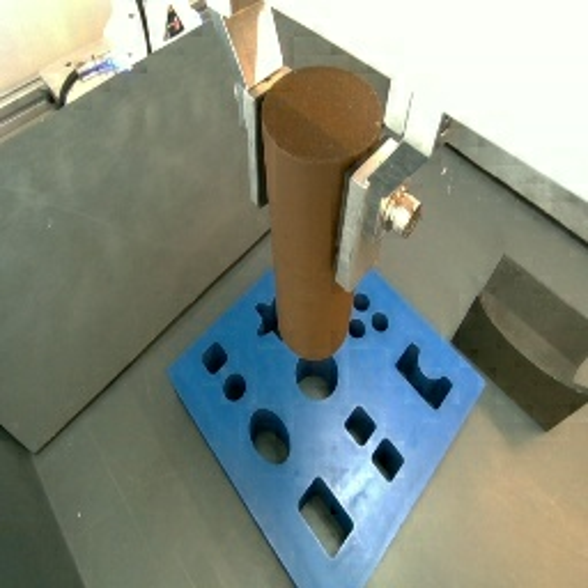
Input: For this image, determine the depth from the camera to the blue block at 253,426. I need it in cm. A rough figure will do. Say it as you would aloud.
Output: Thirty-six centimetres
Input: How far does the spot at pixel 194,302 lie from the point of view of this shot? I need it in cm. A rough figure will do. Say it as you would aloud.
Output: Forty-five centimetres
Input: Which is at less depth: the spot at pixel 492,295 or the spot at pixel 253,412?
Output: The spot at pixel 253,412
